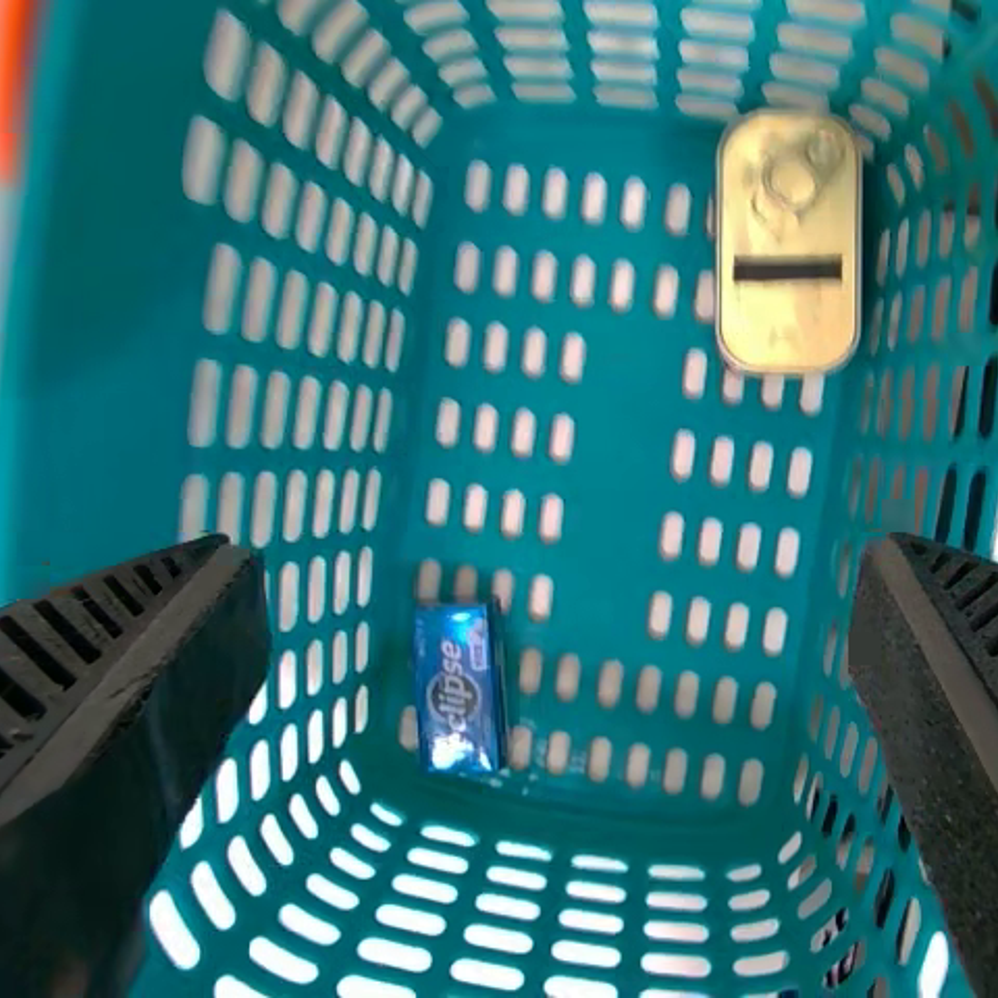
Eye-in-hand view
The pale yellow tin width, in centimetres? 5.7 cm
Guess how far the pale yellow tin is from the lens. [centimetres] 31.8 cm
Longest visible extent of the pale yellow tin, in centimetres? 10.3 cm
